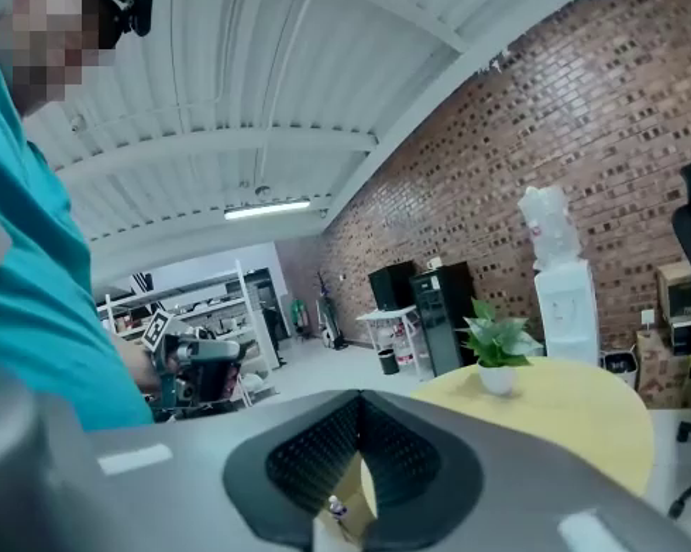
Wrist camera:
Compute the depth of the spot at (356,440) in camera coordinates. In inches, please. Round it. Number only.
4
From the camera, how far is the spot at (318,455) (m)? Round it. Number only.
0.07
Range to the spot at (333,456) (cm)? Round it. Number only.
8
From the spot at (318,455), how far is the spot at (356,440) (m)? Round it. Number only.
0.03
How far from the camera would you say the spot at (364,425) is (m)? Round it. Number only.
0.10
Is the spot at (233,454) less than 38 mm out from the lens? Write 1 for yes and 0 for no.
0
